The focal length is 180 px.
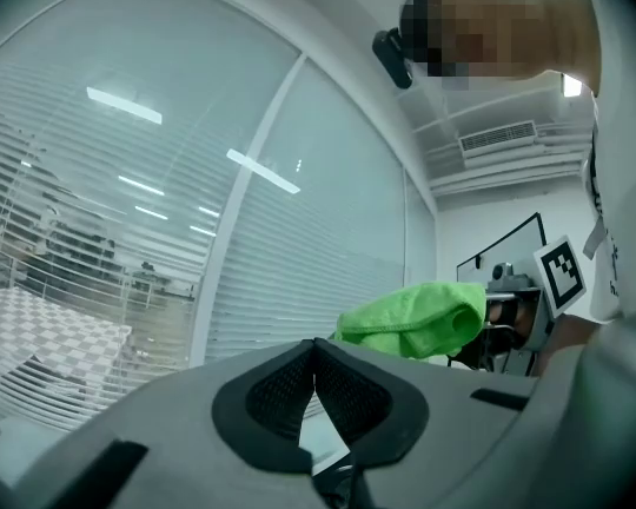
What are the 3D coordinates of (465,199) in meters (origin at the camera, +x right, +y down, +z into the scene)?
(1.936, -0.702, 1.911)

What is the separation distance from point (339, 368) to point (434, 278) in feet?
6.74

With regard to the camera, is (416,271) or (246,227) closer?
(246,227)

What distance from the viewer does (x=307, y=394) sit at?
95mm

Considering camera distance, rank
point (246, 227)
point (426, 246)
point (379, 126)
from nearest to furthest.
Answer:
point (246, 227)
point (379, 126)
point (426, 246)

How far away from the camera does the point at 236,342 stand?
400mm

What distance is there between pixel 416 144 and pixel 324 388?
2392 mm

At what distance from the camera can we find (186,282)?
0.33 metres

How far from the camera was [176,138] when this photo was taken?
0.990ft

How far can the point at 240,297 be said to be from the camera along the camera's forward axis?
41.7 cm

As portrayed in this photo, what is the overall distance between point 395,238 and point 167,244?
1.07 m

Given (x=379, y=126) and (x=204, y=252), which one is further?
(x=379, y=126)

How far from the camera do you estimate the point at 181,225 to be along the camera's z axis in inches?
12.75

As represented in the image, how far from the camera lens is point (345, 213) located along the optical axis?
718 mm

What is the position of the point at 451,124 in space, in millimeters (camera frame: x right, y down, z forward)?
(1570, -1490, 1513)

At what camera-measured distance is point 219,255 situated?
37.1 centimetres

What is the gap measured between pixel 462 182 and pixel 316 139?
1971 mm

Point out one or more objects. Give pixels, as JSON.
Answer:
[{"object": "cloth", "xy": [421, 311]}]
